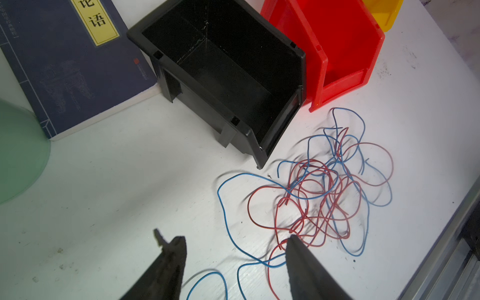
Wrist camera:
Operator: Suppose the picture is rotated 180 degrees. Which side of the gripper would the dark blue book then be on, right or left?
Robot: right
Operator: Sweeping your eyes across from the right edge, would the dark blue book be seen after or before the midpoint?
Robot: after
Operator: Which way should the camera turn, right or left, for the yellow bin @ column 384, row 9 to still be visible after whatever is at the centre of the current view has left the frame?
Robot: right
